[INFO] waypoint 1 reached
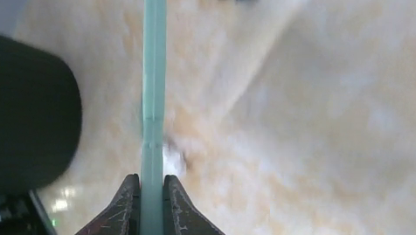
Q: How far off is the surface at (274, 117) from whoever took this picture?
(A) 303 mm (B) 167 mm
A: A
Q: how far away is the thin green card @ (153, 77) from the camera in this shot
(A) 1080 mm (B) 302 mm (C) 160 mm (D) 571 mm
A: C
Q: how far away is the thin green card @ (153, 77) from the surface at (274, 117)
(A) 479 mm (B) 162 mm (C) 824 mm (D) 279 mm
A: B
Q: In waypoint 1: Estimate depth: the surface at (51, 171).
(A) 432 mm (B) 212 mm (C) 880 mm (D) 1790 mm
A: A
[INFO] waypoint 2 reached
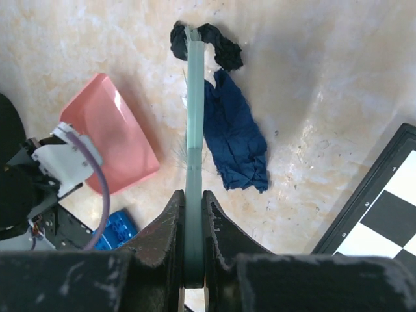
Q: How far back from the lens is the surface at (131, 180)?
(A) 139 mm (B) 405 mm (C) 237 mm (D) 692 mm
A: B
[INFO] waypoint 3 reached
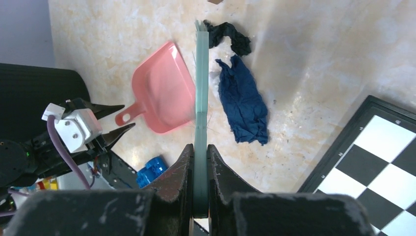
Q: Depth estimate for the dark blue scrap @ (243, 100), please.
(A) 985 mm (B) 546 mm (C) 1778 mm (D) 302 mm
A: D
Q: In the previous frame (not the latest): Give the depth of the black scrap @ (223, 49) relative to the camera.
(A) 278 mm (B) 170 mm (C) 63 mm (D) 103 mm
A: A
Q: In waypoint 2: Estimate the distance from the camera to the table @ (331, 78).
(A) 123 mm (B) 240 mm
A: B
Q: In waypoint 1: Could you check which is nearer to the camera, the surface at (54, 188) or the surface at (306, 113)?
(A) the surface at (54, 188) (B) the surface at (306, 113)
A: B
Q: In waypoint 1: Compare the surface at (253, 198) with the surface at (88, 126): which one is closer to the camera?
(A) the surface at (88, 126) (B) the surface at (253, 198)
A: B
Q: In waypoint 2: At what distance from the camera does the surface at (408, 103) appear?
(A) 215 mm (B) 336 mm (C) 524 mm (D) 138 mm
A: A
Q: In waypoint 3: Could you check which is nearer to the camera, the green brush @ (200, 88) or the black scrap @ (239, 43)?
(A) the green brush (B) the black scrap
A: A
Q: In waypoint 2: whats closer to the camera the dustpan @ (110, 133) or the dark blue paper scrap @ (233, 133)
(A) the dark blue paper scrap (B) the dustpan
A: A
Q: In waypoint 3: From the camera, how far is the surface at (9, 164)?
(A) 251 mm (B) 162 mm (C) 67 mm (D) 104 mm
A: A
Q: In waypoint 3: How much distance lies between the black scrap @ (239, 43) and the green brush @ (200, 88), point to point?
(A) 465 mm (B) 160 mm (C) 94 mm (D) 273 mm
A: B
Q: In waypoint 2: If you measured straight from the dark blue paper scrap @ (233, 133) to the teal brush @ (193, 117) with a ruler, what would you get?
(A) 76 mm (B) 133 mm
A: B
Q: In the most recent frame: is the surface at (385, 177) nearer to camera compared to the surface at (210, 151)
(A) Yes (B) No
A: B
